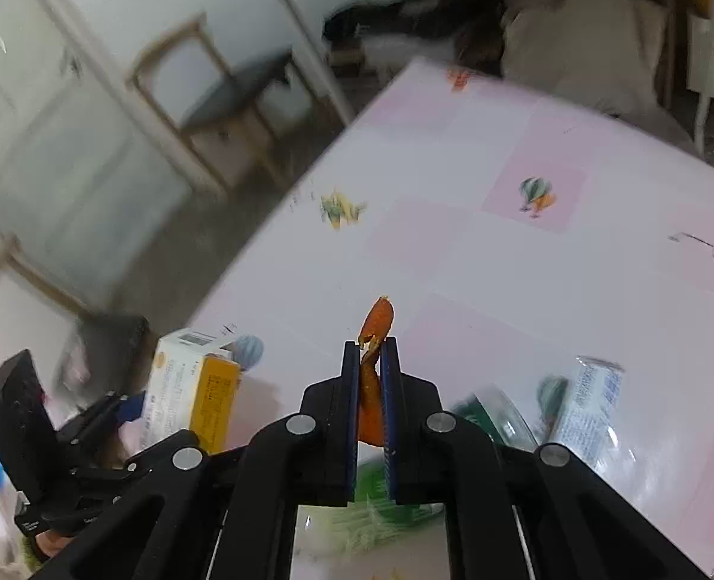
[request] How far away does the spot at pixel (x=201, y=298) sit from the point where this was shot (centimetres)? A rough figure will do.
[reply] 122 centimetres
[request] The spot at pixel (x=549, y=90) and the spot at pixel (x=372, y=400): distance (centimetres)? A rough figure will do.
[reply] 114 centimetres
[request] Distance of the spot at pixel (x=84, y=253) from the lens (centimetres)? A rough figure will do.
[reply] 135 centimetres
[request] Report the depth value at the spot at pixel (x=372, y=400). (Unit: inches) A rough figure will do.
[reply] 5 inches
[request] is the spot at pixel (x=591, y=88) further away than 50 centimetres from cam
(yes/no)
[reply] Yes
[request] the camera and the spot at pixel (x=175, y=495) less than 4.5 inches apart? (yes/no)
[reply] Yes
